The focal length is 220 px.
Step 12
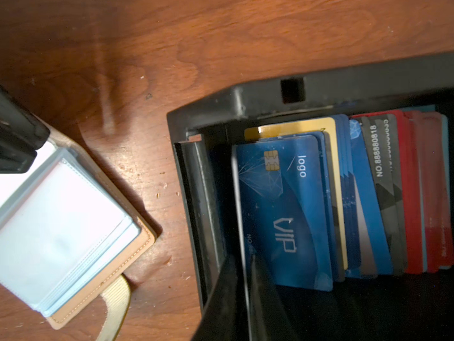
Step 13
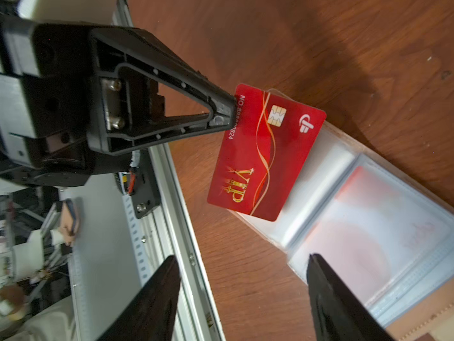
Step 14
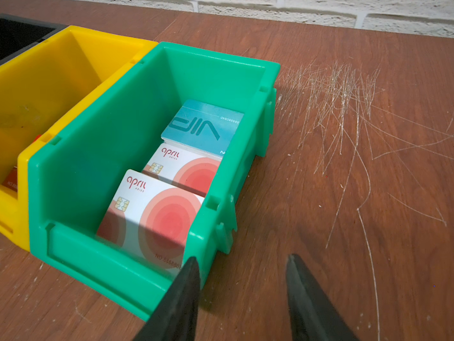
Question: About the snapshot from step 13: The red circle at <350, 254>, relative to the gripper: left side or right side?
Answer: right

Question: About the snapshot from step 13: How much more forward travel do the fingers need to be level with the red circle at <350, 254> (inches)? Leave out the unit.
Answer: 1.5

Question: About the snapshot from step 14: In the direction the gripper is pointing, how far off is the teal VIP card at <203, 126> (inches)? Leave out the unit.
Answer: 5.5

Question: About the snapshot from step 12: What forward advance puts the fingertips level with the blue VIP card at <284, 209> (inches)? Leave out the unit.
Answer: 1.3

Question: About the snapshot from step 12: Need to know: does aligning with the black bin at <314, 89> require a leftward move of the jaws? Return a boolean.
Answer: False

